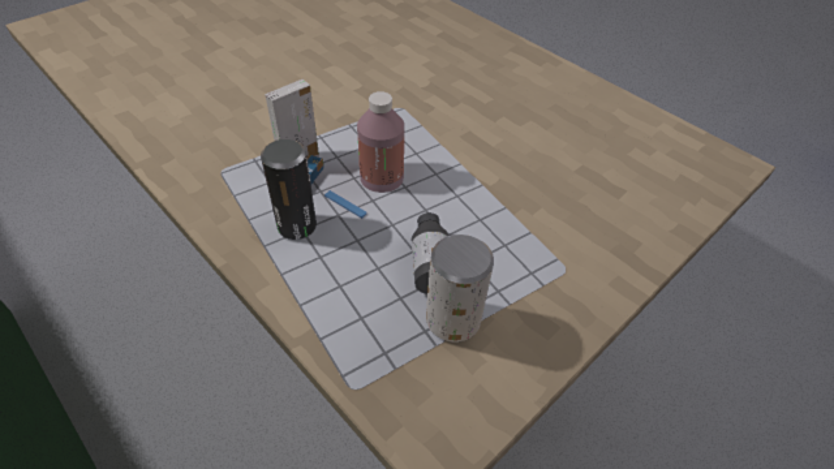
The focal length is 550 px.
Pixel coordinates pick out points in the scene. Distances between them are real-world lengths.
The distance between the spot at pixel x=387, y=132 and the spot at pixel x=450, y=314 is 10.6 inches.
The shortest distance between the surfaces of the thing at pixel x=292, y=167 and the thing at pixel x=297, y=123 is 3.3 inches.
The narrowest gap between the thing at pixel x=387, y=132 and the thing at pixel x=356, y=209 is 1.5 inches.
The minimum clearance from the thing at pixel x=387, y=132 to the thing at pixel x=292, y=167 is 3.7 inches.
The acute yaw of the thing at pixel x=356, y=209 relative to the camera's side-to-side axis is 37°.
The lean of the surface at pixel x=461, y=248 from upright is 90°.
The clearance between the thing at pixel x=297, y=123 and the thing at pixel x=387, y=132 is 2.9 inches.
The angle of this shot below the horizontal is 49°.
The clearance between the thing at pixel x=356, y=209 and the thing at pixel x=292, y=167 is 1.6 inches.
